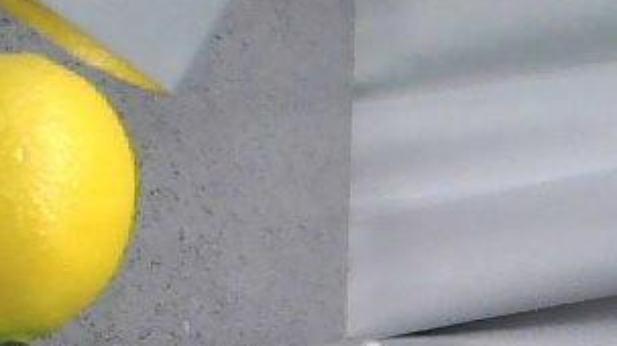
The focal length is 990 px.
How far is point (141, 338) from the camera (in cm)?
43.1
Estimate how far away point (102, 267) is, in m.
0.29
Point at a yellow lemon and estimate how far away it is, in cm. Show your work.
Pixel: (27, 141)
Edges: (5, 53), (41, 334)
Apparent size = sqrt((41 - 5)**2 + (334 - 53)**2) = 283 px
Actual size ~ 8.2 cm
Distance from the camera = focal length * actual size / apparent size = 990 * 8.2 / 283 = 28.7 cm
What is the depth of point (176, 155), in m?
0.47
